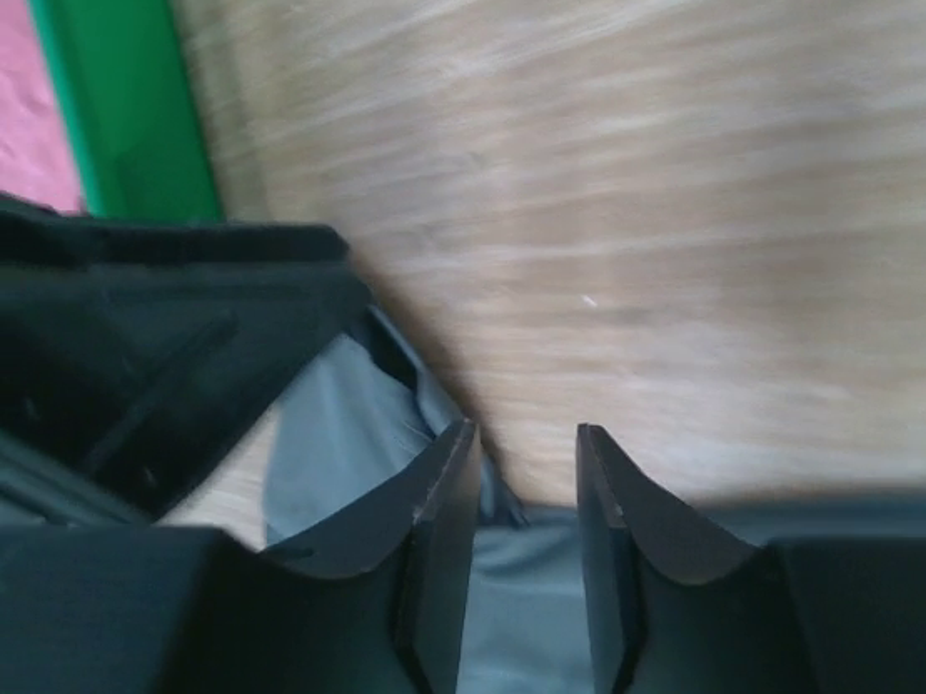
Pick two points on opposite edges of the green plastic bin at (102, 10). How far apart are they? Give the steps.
Real span ~ 5.9 cm
Edges: (58, 103), (185, 72)
Span in pixels = sqrt((185 - 58)**2 + (103 - 72)**2) = 131 px
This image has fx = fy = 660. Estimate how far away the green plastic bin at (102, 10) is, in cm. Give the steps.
Depth = focal length * real span / span in pixels = 660 * 5.9 / 131 = 29.7 cm
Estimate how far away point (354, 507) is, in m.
0.09
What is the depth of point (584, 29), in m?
0.19
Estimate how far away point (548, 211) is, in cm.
20.7
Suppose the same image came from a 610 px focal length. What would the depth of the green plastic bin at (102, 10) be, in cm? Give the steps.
Depth = focal length * real span / span in pixels = 610 * 5.9 / 131 = 27.5 cm
